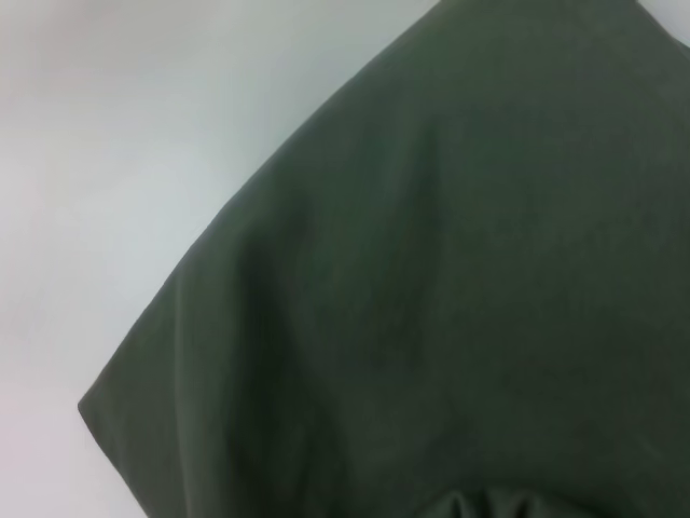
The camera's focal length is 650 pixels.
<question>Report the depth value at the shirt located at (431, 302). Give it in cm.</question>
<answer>23.6 cm.</answer>
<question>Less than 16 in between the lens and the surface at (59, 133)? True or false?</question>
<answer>True.</answer>
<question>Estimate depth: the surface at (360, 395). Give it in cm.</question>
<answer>23.7 cm.</answer>
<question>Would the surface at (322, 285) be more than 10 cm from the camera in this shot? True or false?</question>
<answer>True.</answer>
